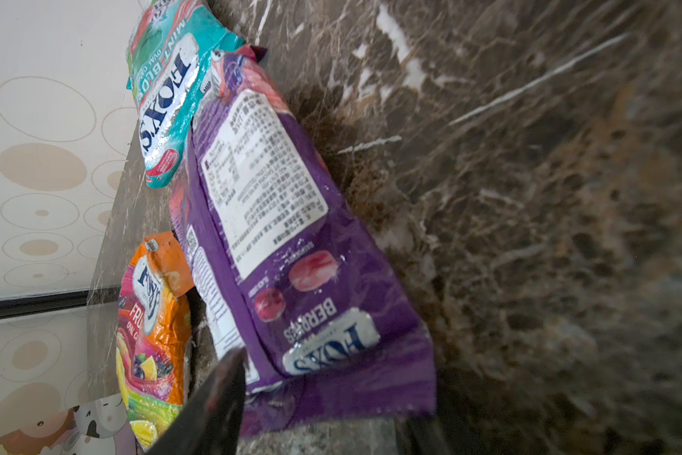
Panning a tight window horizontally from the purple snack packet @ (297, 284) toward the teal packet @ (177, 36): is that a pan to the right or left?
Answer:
Left.
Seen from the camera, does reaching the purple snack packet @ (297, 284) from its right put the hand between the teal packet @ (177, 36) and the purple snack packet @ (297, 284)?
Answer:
No.
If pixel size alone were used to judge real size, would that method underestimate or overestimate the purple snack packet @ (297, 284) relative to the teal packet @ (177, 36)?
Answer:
Overestimate.
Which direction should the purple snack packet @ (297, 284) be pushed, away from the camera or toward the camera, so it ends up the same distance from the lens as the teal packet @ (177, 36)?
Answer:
Away from the camera.
